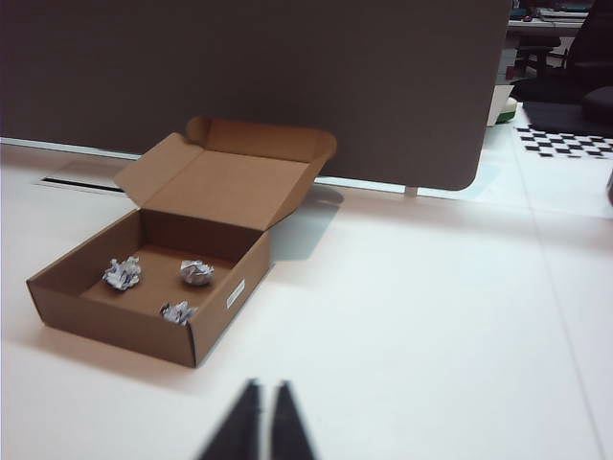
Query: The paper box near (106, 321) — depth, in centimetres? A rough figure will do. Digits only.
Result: 46
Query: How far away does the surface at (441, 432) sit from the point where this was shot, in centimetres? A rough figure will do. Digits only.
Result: 39
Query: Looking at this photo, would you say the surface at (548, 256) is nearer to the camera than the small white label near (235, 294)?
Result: No
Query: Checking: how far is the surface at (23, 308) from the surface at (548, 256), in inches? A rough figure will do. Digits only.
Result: 27
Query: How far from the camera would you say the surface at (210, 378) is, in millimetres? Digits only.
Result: 438
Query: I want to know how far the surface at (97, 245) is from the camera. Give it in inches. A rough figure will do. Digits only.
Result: 22
